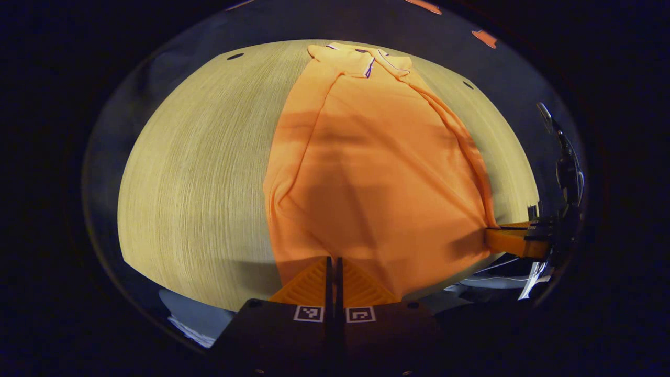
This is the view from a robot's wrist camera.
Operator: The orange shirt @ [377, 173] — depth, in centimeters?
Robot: 16.9 cm
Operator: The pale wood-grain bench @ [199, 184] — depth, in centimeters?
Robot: 14.2 cm
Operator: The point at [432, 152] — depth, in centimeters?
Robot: 18.9 cm
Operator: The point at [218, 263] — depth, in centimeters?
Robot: 12.2 cm
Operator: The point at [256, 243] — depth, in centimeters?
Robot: 13.5 cm
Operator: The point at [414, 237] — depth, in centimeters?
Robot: 15.3 cm
